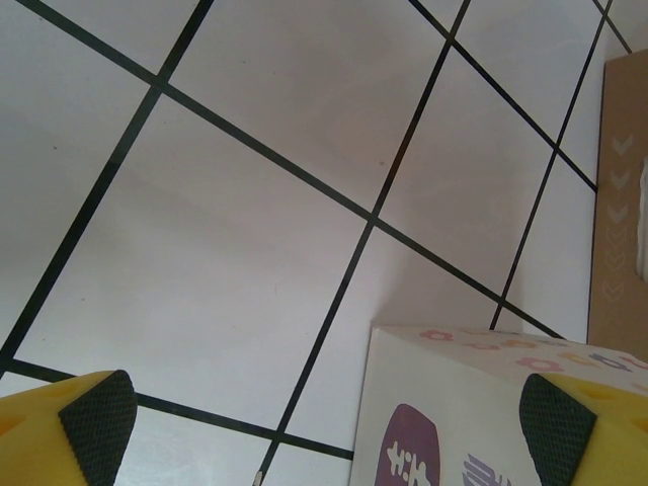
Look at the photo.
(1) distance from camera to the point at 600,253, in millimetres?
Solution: Its depth is about 258 millimetres.
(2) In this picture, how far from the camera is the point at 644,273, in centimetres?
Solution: Its depth is about 23.6 centimetres.
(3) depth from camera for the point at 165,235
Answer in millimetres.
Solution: The camera is 139 millimetres from the point at 165,235.
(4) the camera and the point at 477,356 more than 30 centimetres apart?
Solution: no
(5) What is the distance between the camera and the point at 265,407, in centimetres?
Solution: Approximately 16.0 centimetres.
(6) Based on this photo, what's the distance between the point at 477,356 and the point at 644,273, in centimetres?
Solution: Roughly 16.2 centimetres in a straight line.
